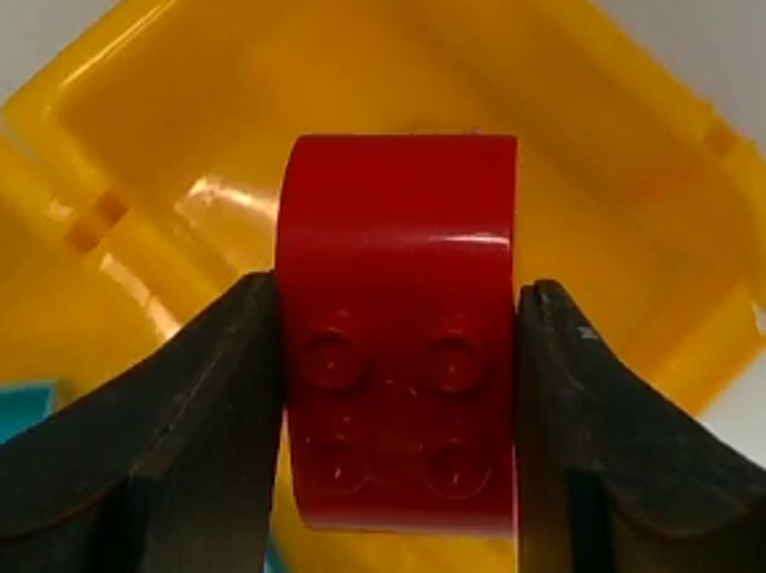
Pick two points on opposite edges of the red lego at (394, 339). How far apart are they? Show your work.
Real span ~ 5.4 cm
Edges: (393, 528), (396, 135)
Span in pixels = sqrt((396 - 393)**2 + (528 - 135)**2) = 393 px
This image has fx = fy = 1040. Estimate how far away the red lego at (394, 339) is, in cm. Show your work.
Distance = focal length * real span / span in pixels = 1040 * 5.4 / 393 = 14.3 cm
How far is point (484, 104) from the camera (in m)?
0.316
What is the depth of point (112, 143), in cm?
27.9
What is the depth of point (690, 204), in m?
0.271
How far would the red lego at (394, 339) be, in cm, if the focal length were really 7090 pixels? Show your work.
Distance = focal length * real span / span in pixels = 7090 * 5.4 / 393 = 97.4 cm
